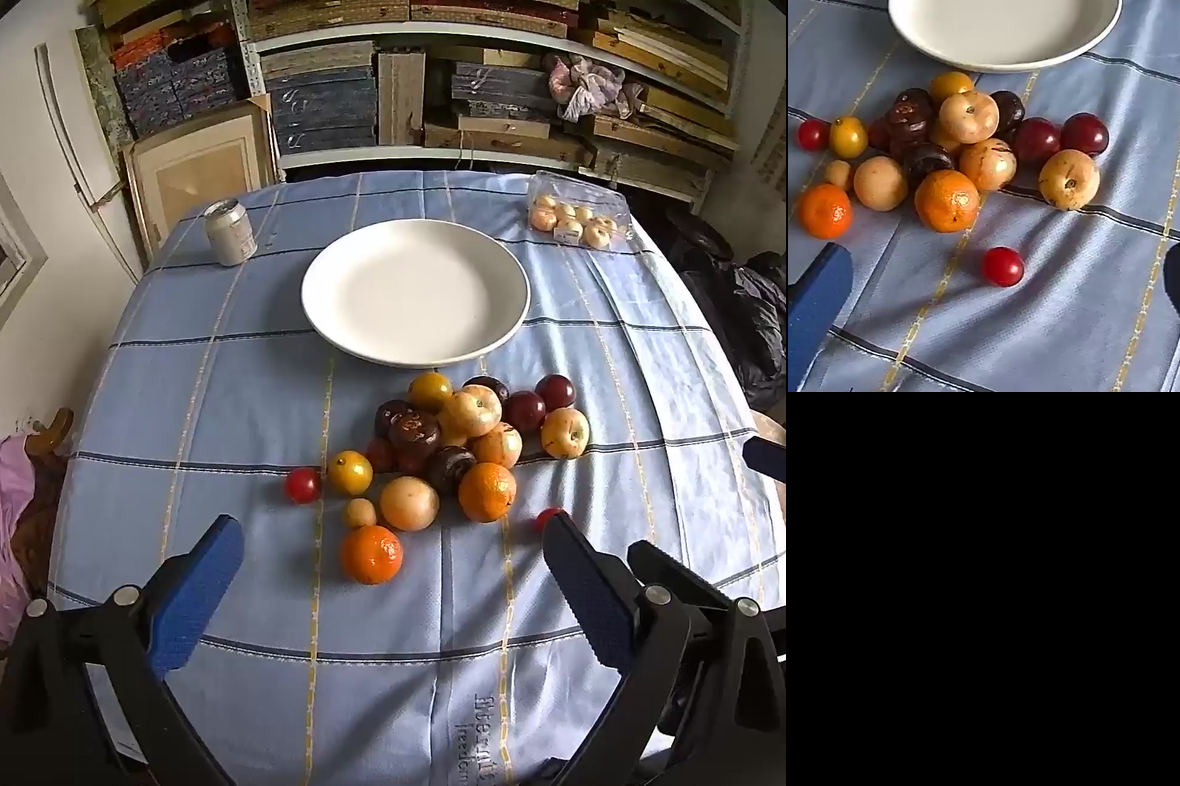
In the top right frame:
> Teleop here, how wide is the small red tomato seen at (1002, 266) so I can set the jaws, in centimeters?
About 3.2 cm across.
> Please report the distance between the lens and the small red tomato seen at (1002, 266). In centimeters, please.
It's 25.6 cm away.
